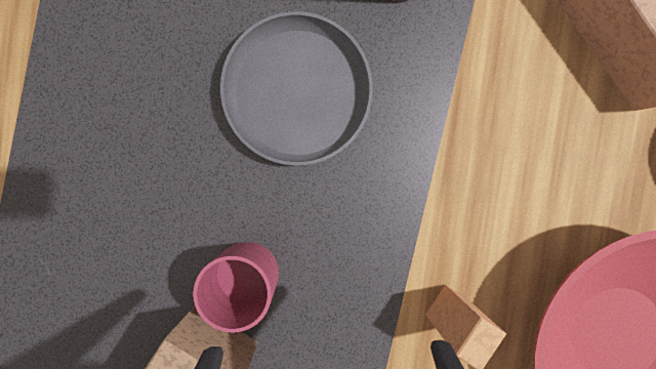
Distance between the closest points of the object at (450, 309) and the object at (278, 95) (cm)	10.6
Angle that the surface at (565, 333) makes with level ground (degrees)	32
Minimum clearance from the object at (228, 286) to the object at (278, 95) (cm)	5.1
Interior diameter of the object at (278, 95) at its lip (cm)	8.3
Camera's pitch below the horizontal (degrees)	87
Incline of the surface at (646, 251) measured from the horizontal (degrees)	42
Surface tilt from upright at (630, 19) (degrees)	0
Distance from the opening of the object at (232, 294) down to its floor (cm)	3.6
